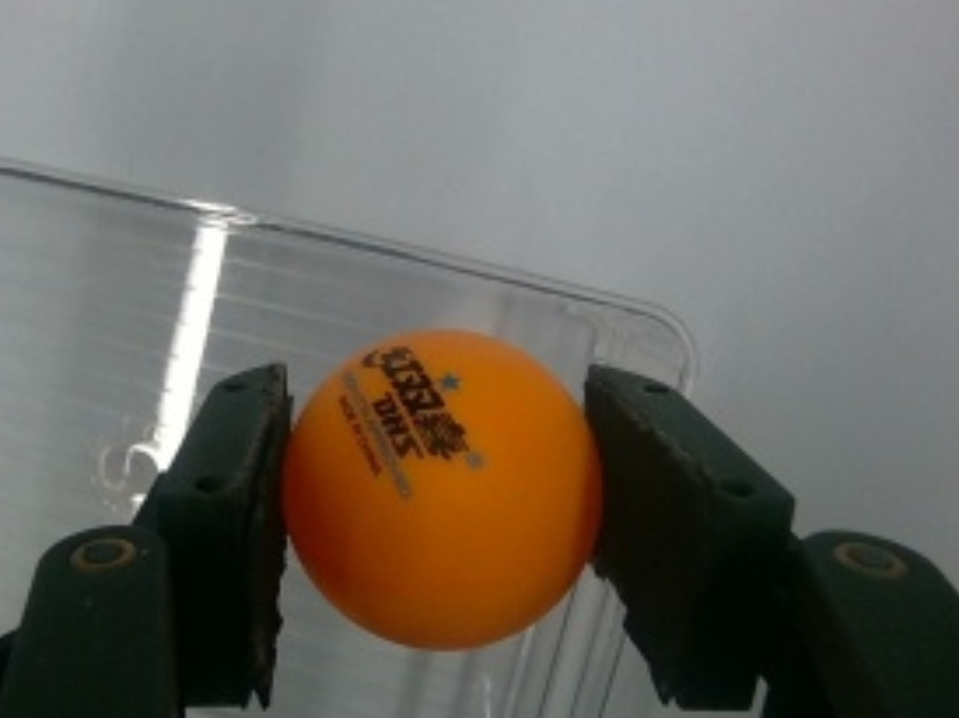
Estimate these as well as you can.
How wide does the hand have to open to take the orange ball? Give it in cm.
3.4 cm
what is distance of the orange ball to the camera
Give it in cm.
7.4 cm
